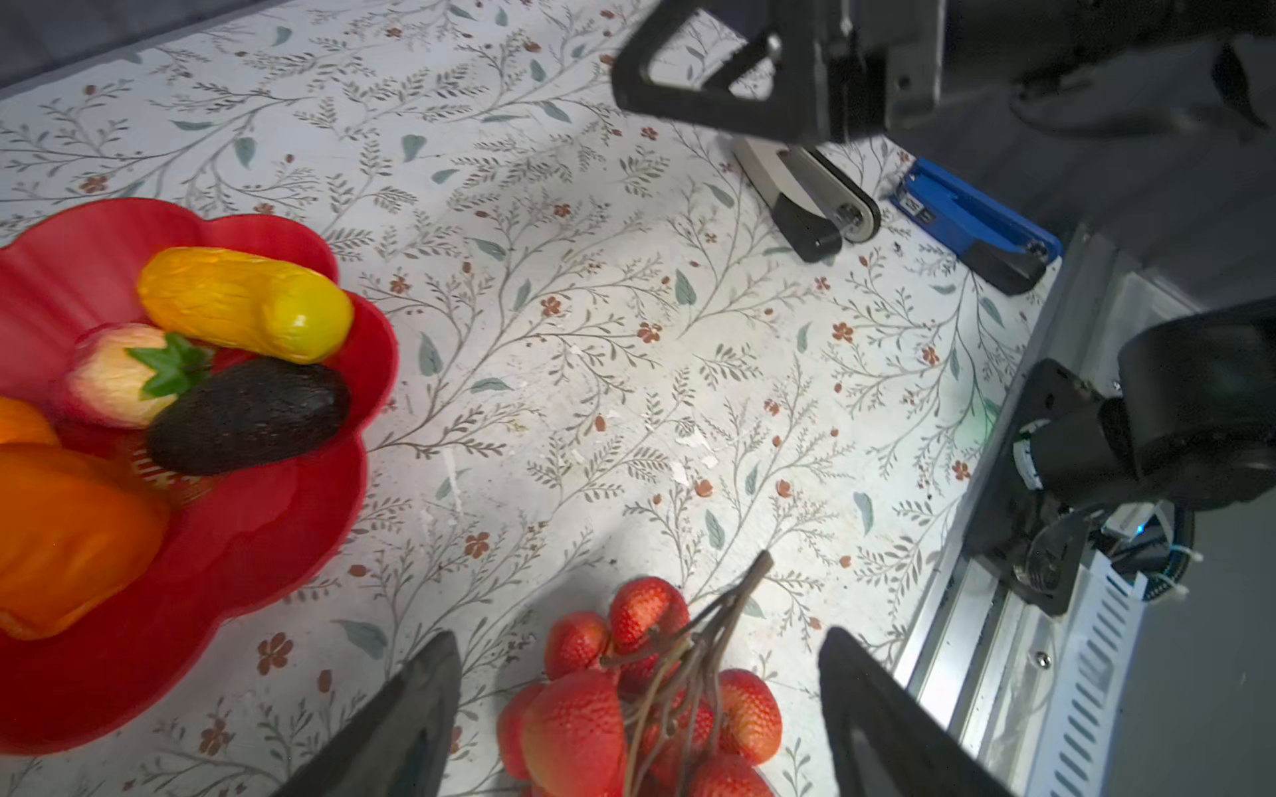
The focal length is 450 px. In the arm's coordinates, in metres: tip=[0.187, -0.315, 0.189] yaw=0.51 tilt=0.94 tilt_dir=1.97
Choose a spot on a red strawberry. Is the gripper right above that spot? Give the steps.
Red strawberry: at (573, 726)
Going straight down, the gripper lands at: (593, 649)
Error right in the picture ≈ -0.009 m
Error up in the picture ≈ -0.022 m
Picture right, in the arm's axes = (cos(yaw), sin(yaw)) = (cos(0.51), sin(0.51)) = (0.873, 0.488)
Picture up, in the arm's axes = (-sin(yaw), cos(yaw)) = (-0.488, 0.873)
Move = error right · picture right + error up · picture up = -0.009 · (0.873, 0.488) + (-0.022) · (-0.488, 0.873) = (0.003, -0.024) m
New position = tip + move = (0.187, -0.315) + (0.003, -0.024) = (0.190, -0.339) m
Distance to move = √(0.003² + (-0.024)²) = 0.024 m
Lined up (within 0.02 m)? 0.024 ≥ 0.02, so no
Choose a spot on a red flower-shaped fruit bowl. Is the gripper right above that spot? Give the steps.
Red flower-shaped fruit bowl: at (250, 540)
Going straight down, the gripper lands at: (593, 649)
Error right in the picture ≈ -0.182 m
Error up in the picture ≈ 0.049 m
Picture right, in the arm's axes = (cos(yaw), sin(yaw)) = (cos(0.51), sin(0.51)) = (0.873, 0.488)
Picture up, in the arm's axes = (-sin(yaw), cos(yaw)) = (-0.488, 0.873)
Move = error right · picture right + error up · picture up = -0.182 · (0.873, 0.488) + 0.049 · (-0.488, 0.873) = (-0.183, -0.046) m
New position = tip + move = (0.187, -0.315) + (-0.183, -0.046) = (0.004, -0.361) m
Distance to move = √((-0.183)² + (-0.046)²) = 0.189 m
Lined up (within 0.02 m)? 0.189 ≥ 0.02, so no
